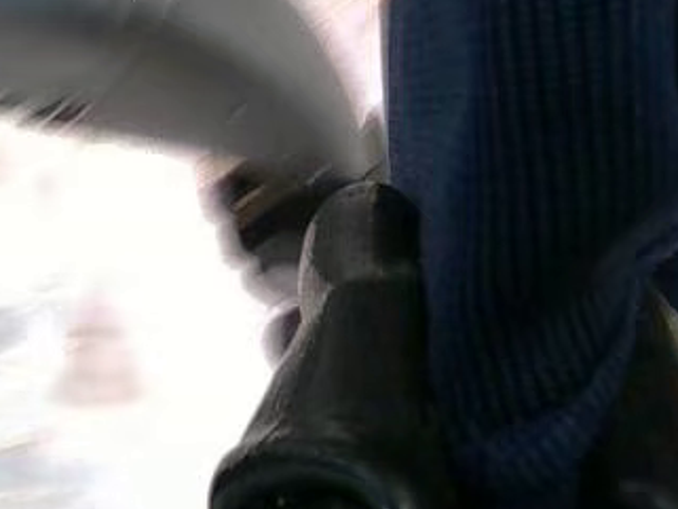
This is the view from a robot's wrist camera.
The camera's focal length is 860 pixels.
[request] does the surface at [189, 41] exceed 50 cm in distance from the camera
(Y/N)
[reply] N
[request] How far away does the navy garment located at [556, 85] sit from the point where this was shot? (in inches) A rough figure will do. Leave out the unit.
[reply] 2
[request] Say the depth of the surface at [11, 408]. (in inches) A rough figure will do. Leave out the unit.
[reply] 34
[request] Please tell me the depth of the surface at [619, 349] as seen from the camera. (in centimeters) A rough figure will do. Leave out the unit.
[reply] 6
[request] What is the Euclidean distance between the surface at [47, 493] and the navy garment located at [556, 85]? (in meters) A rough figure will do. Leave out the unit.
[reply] 0.85
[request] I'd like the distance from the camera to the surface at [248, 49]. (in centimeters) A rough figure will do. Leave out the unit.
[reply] 29
